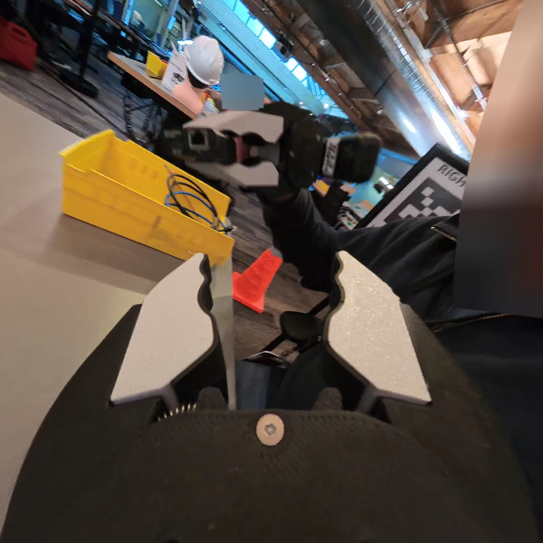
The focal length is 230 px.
In camera coordinates, the surface at 325,1 has a depth of 118 inches.
The straight-line distance between the surface at 139,273 and the surface at 383,188 is 143 inches.
From the viewpoint of this photo, the surface at 383,188 is 129 inches away.
Measured from the camera, the surface at 209,159 is 8 inches away.
The depth of the surface at 519,440 is 7 inches.
